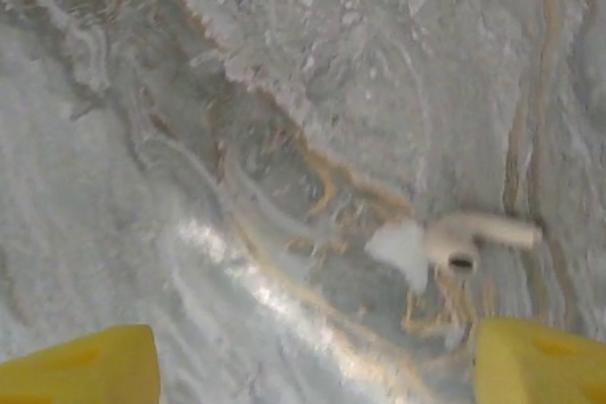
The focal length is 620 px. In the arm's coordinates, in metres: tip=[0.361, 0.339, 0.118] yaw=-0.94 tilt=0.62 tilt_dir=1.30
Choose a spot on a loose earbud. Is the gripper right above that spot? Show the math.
Loose earbud: pixel (450, 245)
Where the gripper would land: (437, 253)
Gap right in the image ~ 0.004 m
Gap up in the image ~ 0.002 m
Image right, in the arm's axes = (cos(yaw), sin(yaw)) = (cos(-0.94), sin(-0.94)) = (0.590, -0.808)
Image up, in the arm's axes = (-sin(yaw), cos(yaw)) = (0.808, 0.590)
Move = gap right * image right + gap up * image up = 0.004 * (0.590, -0.808) + 0.002 * (0.808, 0.590) = (0.004, -0.002) m
New position = tip + move = (0.361, 0.339) + (0.004, -0.002) = (0.365, 0.337) m
Distance to move = sqrt(0.004**2 + (-0.002)**2) = 0.004 m
Lined up (within 0.02 m)? 0.004 < 0.02, so yes
